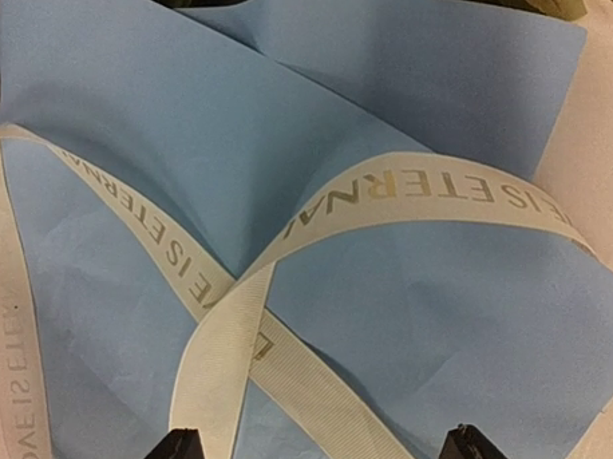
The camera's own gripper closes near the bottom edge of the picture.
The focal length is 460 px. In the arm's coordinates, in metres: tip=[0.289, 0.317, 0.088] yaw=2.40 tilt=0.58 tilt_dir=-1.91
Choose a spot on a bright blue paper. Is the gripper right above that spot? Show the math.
Bright blue paper: at (493, 327)
Spot straight below the gripper: (363, 395)
Gap right in the image ≈ 0.038 m
Gap up in the image ≈ 0.022 m
Image right, in the arm's axes = (cos(yaw), sin(yaw)) = (cos(2.40), sin(2.40)) = (-0.737, 0.675)
Image up, in the arm's axes = (-sin(yaw), cos(yaw)) = (-0.675, -0.737)
Move = gap right · image right + gap up · image up = 0.038 · (-0.737, 0.675) + 0.022 · (-0.675, -0.737) = (-0.043, 0.009) m
Target = tip + move = (0.289, 0.317) + (-0.043, 0.009) = (0.246, 0.326) m
Length of the move = √((-0.043)² + 0.009²) = 0.044 m
Lined up (within 0.02 m)? 0.044 ≥ 0.02, so no
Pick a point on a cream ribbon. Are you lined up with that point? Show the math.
Cream ribbon: at (240, 343)
Spot straight below the gripper: (363, 395)
Gap right in the image ≈ -0.040 m
Gap up in the image ≈ 0.015 m
Image right, in the arm's axes = (cos(yaw), sin(yaw)) = (cos(2.40), sin(2.40)) = (-0.737, 0.675)
Image up, in the arm's axes = (-sin(yaw), cos(yaw)) = (-0.675, -0.737)
Move = gap right · image right + gap up · image up = -0.040 · (-0.737, 0.675) + 0.015 · (-0.675, -0.737) = (0.019, -0.038) m
Target = tip + move = (0.289, 0.317) + (0.019, -0.038) = (0.308, 0.279) m
Length of the move = √(0.019² + (-0.038)²) = 0.042 m
Lined up (within 0.02 m)? 0.042 ≥ 0.02, so no
